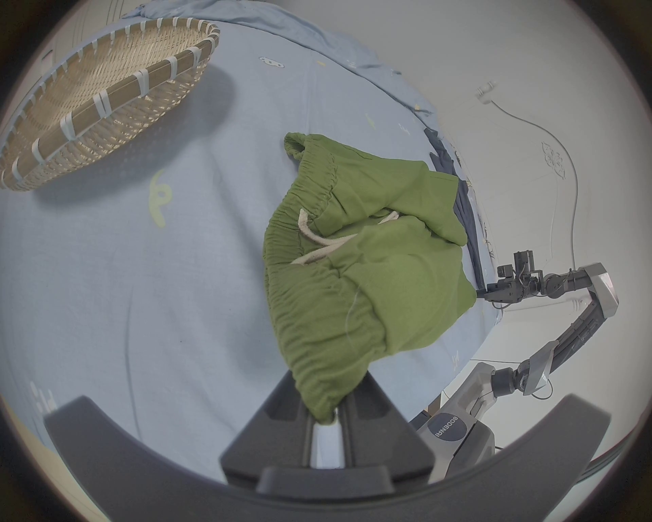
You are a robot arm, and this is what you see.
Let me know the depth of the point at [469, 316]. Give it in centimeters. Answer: 37.7
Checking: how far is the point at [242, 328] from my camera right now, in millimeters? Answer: 121
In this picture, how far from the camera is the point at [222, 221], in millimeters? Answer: 130
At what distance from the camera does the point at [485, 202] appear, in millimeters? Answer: 747
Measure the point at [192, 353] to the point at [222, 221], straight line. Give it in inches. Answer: 4.1
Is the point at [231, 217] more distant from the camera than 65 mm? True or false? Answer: True
